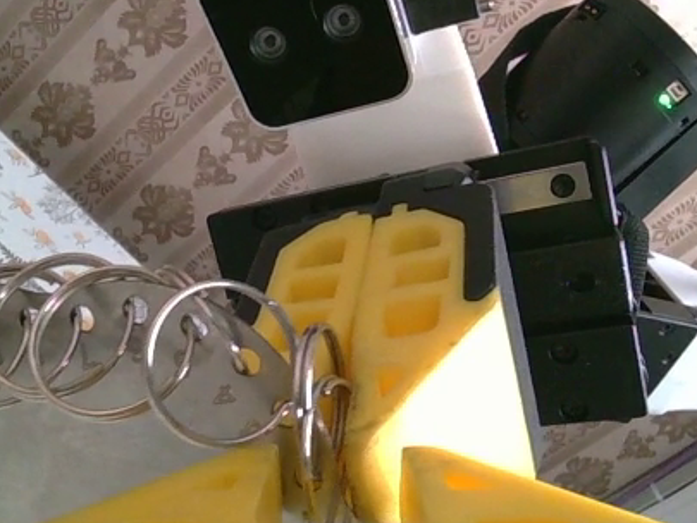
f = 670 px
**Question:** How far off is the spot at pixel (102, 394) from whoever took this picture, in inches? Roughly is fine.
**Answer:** About 4 inches.

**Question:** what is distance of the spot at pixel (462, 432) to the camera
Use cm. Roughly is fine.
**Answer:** About 10 centimeters.

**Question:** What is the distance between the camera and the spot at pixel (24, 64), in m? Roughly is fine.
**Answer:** About 0.64 meters.

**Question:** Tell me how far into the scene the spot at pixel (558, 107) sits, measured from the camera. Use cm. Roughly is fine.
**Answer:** About 22 centimeters.

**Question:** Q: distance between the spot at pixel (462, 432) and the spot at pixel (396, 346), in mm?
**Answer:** About 16 millimeters.

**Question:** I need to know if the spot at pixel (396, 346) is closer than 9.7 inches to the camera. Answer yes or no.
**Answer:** Yes.

